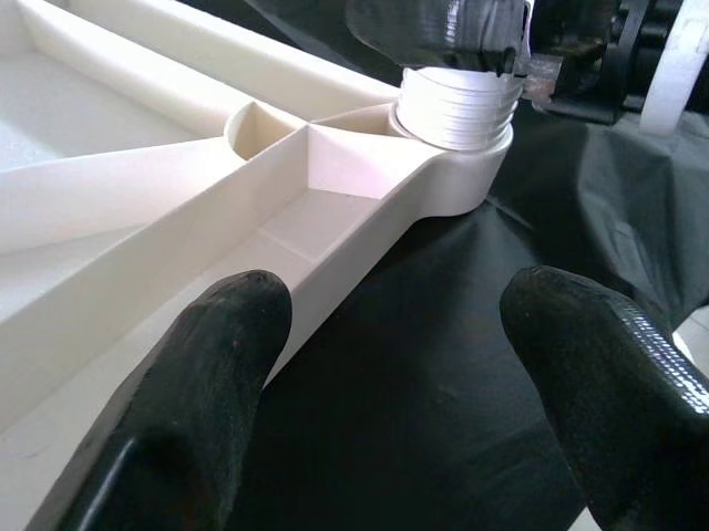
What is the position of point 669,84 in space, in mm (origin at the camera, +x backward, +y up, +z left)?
(-124, 50, -87)

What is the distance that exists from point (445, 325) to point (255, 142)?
116 millimetres

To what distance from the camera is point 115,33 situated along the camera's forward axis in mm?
244

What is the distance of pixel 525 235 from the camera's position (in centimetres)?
19.0

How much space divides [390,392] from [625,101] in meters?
0.113

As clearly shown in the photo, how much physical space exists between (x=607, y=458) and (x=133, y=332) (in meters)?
0.127

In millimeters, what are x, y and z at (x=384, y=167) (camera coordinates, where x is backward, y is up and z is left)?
(-183, 39, -11)

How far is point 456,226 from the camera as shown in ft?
0.637

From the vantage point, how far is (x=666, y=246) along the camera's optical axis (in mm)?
187

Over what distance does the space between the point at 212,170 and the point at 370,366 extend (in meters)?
0.095

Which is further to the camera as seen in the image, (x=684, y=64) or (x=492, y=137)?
(x=492, y=137)

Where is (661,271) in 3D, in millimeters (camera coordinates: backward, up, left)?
(-179, -3, -122)

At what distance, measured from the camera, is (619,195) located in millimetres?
208

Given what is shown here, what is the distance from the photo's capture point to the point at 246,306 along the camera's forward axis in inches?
3.08

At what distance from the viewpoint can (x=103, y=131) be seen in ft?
0.659

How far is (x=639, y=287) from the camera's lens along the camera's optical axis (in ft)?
0.571

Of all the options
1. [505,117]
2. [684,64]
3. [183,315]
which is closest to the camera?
[183,315]

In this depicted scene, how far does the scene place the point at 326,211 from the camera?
186 mm

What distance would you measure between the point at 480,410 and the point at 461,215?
0.092 m

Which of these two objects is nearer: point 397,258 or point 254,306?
point 254,306

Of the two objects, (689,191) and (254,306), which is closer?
(254,306)

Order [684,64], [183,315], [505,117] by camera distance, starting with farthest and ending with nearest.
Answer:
1. [505,117]
2. [684,64]
3. [183,315]

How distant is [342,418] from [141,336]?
0.065 meters
